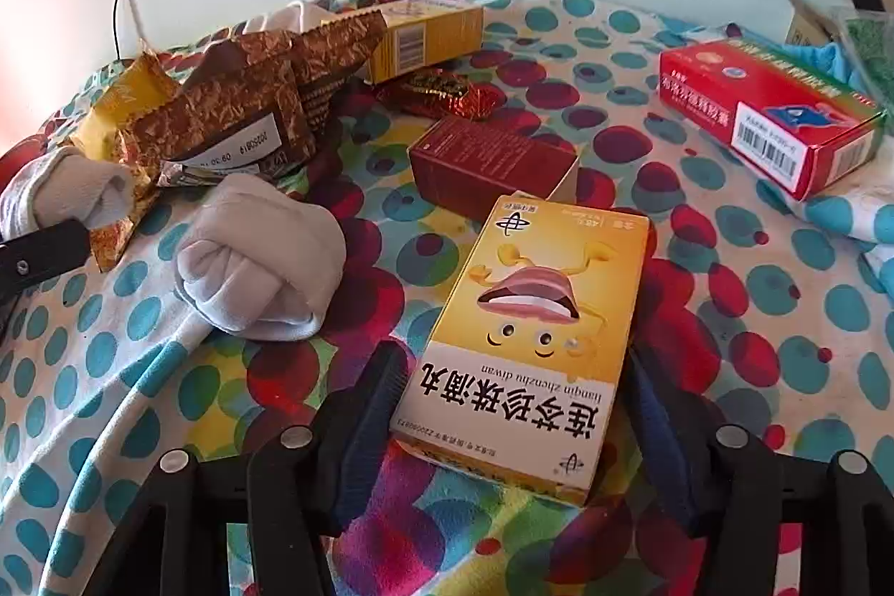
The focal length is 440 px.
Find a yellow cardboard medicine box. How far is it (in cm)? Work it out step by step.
Position in the image: (530, 338)
Endpoints: (443, 310), (623, 365)
Span in pixels = √((623 - 443)² + (365 - 310)²) = 188 px
Real span ≈ 4.9 cm
Distance = focal length · real span / span in pixels = 440 · 4.9 / 188 = 11.5 cm
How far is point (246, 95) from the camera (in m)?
0.136
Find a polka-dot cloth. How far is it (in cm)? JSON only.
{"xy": [802, 361], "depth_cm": 13.1}
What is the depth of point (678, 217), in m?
0.169
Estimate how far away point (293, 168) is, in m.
0.175
